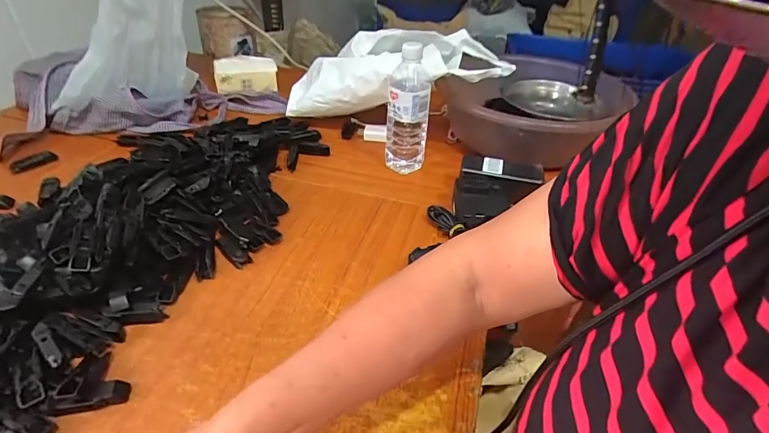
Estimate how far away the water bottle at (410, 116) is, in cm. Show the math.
Edges: (412, 41), (404, 174)
Physical span: about 21.9 cm
Span in pixels = sqrt((412 - 404)^2 + (174 - 41)^2) = 133 px
Focal length: about 420 px
Depth = focal length * physical span / span in pixels = 420 * 21.9 / 133 = 69.2 cm
